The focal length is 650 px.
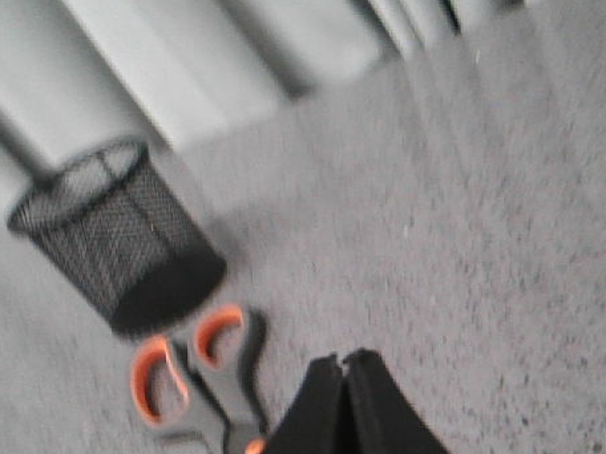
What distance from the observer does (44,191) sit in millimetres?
409

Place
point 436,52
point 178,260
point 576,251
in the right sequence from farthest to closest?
point 436,52
point 178,260
point 576,251

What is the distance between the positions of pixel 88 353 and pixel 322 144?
0.227m

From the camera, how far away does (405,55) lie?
583mm

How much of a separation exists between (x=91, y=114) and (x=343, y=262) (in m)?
0.395

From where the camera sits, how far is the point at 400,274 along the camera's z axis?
33.7 centimetres

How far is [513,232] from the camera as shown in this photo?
0.319m

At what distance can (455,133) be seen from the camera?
427mm

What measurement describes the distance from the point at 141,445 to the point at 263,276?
0.117 m

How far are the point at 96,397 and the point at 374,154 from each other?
0.776ft

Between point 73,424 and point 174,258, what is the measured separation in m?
0.106

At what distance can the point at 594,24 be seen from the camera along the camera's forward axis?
0.456m

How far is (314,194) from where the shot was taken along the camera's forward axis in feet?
1.489

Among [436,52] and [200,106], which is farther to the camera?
[200,106]

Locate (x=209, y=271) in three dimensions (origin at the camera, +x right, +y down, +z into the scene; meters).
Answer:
(-0.058, 0.028, 0.411)

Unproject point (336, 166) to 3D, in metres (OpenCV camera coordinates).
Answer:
(0.025, -0.044, 0.471)

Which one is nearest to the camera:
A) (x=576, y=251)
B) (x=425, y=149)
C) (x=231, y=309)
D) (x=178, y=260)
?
(x=576, y=251)

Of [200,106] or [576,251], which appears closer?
[576,251]

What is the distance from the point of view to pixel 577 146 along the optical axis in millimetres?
350

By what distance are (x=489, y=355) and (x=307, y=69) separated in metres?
0.434

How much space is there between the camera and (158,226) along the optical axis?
38.6 centimetres

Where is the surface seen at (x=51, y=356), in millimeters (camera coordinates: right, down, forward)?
(-165, 85, 444)

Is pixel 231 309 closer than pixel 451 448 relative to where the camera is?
No
